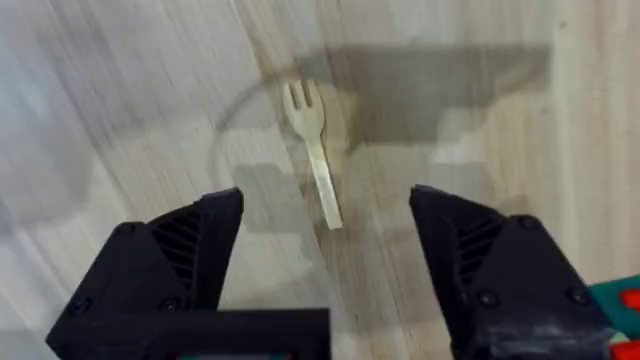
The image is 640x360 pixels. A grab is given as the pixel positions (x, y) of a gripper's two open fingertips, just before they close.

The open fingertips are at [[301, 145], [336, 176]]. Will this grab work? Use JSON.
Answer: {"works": false, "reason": "slips"}

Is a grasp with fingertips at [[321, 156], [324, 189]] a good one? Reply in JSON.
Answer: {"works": false, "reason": "too_narrow"}

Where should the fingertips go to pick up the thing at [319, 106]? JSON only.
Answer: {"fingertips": [[296, 166], [342, 155]]}

